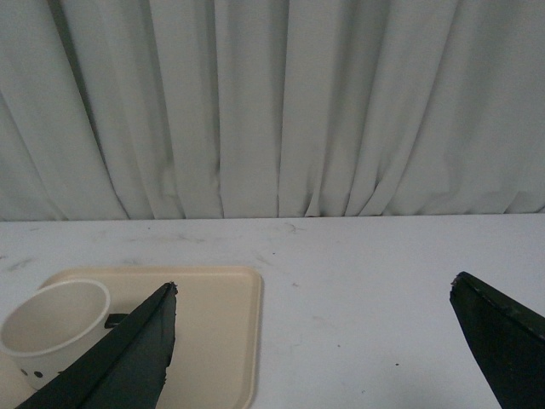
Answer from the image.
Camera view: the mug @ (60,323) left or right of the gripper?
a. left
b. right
a. left

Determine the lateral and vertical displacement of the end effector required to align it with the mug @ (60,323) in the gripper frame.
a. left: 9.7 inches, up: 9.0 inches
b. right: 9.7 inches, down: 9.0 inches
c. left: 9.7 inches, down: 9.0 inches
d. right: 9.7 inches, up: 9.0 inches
c. left: 9.7 inches, down: 9.0 inches

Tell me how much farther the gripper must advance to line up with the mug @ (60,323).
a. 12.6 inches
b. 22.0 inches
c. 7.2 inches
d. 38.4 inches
c. 7.2 inches

